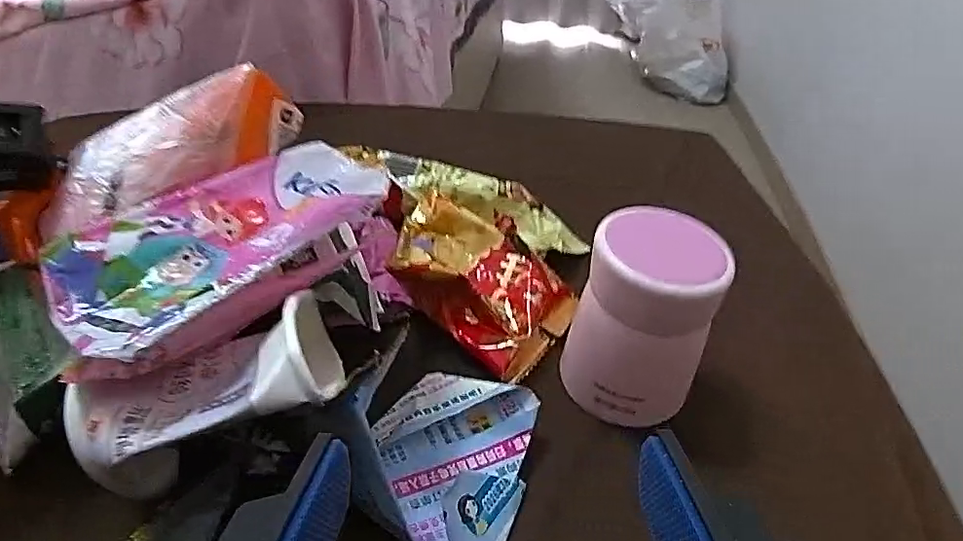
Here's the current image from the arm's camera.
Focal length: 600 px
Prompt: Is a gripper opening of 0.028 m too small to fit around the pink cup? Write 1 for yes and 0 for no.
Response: 1

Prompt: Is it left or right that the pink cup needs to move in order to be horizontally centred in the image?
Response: left

